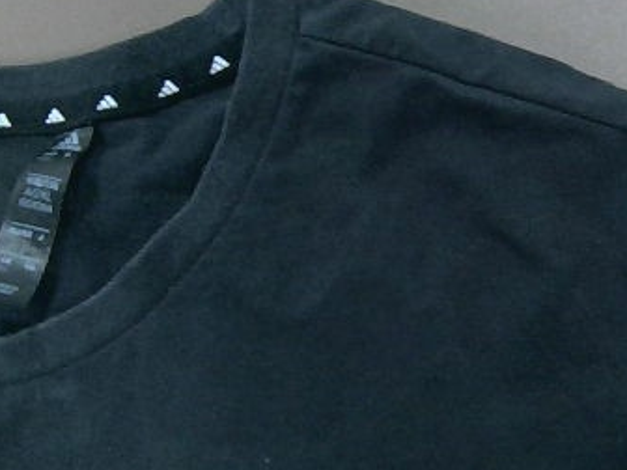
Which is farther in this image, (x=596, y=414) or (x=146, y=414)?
(x=146, y=414)

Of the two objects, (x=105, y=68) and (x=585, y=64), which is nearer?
(x=585, y=64)

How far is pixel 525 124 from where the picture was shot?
9.87 inches

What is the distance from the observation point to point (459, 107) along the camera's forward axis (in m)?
0.256

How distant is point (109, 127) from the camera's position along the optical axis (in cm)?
28.7

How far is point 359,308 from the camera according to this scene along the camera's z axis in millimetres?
254

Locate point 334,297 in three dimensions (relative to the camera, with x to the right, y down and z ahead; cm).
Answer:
(0.6, 1.9, 25.6)

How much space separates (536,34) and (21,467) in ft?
0.675

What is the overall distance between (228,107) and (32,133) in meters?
0.069

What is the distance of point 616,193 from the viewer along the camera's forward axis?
24.1 cm

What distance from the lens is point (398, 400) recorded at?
24.6 centimetres

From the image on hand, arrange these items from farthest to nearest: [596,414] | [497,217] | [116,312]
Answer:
[116,312] > [497,217] > [596,414]

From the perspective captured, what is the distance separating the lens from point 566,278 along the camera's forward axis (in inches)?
9.42

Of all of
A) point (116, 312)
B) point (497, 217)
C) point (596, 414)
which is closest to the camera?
point (596, 414)

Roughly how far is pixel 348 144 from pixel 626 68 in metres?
0.086

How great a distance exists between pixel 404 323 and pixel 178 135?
94 millimetres

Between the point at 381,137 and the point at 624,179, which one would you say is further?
the point at 381,137

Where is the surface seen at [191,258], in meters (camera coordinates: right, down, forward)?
(-0.037, 0.007, 0.268)

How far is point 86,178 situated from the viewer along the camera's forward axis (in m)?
0.285

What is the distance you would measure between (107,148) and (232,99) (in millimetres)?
46

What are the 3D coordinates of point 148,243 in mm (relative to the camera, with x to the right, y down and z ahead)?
(-50, 3, 271)

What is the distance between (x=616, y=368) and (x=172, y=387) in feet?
0.428

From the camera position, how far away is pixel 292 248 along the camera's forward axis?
0.262 meters
